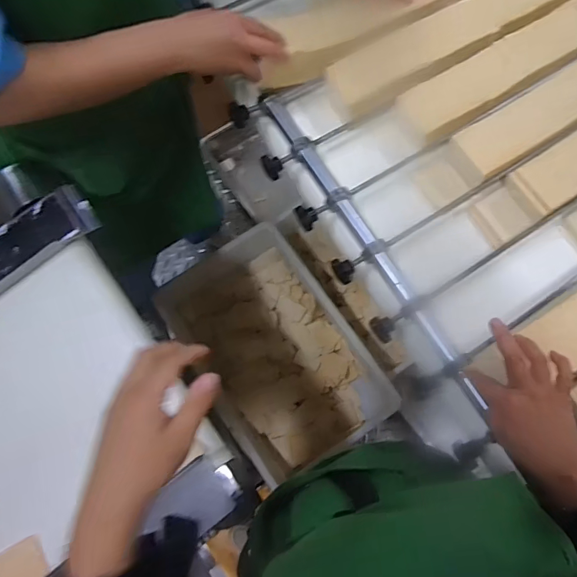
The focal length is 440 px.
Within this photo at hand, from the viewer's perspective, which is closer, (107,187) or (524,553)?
(524,553)

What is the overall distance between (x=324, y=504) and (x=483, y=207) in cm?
45.8

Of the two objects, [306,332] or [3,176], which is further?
[306,332]

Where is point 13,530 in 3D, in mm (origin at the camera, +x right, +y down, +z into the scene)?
(-386, 349, 667)

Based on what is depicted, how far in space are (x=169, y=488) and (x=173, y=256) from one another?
1.227m

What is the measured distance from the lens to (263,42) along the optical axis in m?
0.606

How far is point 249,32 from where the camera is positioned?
0.601 metres

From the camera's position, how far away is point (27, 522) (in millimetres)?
682

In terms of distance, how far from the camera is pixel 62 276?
2.354ft

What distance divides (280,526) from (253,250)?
95.9 centimetres

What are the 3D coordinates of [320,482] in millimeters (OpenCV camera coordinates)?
(42, 237, 521)

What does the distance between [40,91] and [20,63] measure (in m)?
0.030

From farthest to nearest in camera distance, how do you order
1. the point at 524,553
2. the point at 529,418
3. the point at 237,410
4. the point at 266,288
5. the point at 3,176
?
the point at 266,288
the point at 237,410
the point at 3,176
the point at 529,418
the point at 524,553

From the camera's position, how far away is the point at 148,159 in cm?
94.3

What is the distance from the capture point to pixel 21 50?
0.536 m

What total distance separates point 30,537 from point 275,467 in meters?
0.621

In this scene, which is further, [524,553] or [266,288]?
[266,288]

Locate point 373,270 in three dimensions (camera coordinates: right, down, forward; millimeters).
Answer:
(119, -23, 592)

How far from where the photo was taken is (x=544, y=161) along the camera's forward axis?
595 mm

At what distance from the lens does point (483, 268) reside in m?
0.588

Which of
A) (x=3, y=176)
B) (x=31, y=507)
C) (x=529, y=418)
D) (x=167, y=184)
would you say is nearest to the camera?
(x=529, y=418)

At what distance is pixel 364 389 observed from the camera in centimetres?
125.4

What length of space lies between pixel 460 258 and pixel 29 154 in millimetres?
666
